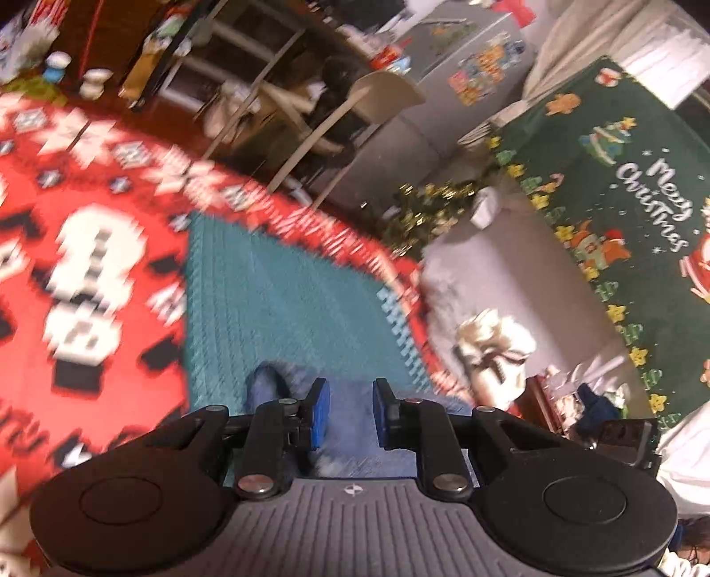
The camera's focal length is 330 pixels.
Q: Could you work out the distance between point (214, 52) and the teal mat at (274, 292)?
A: Approx. 159.3 cm
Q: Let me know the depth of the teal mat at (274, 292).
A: Approx. 29.2 cm
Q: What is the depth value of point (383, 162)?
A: Approx. 158.3 cm
